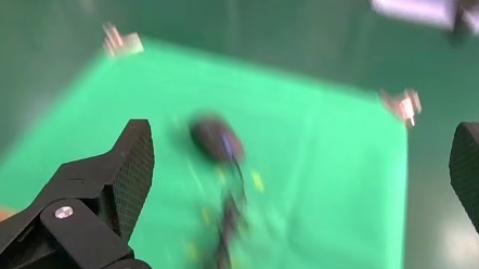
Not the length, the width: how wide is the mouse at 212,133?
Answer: 6.0 cm
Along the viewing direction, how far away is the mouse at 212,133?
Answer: 72.9 cm
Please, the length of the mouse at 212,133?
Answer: 9.9 cm
